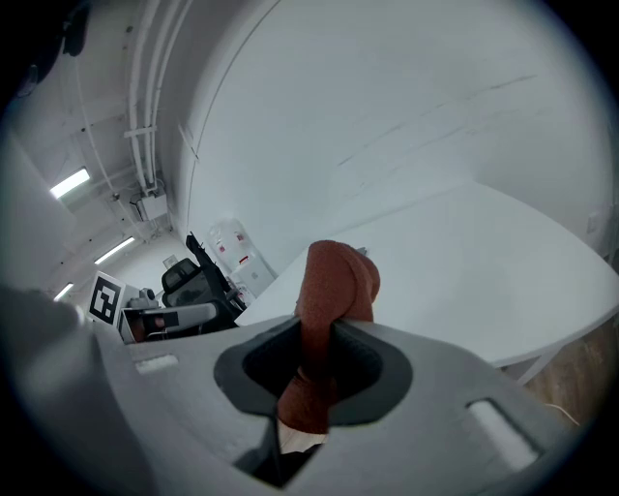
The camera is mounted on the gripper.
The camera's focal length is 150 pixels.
[request] Checking: how far is the spot at pixel 278,223 from my camera right now? Answer in a sentence.
[reply] I'd estimate 1.104m.
[request] Check whether the distance from the camera to the spot at pixel 414,331 exceeds 0.3m. (Y/N)
[reply] N
[request] Along the viewing direction, how far away is the spot at pixel 207,128? Tell me briefly.
[reply] Maybe 1.040m.
[request] Could you estimate how far the spot at pixel 270,182 is from the camera? Tell me briefly.
[reply] 0.957m from the camera.
